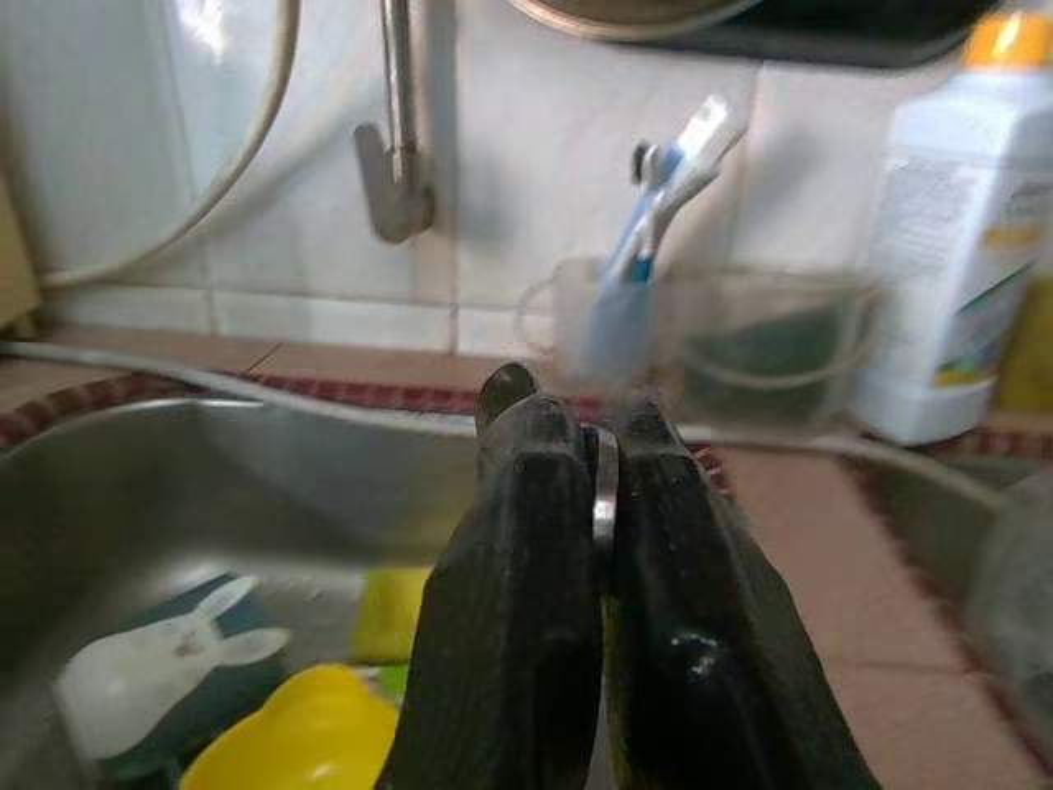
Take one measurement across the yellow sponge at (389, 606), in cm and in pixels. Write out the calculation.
True size ≈ 6.4 cm
Edge pixels: (376, 664), (399, 568)
Size in the image = √((399 − 376)² + (664 − 568)²) = 99 px
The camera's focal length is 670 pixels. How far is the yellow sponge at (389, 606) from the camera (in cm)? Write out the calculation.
Distance from the camera = focal length × true size / size in the image = 670 × 6.4 / 99 = 43.3 cm
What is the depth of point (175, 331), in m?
0.51
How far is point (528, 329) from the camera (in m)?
0.48
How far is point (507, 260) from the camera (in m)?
0.47
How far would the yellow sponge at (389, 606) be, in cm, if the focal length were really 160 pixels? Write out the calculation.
Distance from the camera = focal length × true size / size in the image = 160 × 6.4 / 99 = 10.3 cm
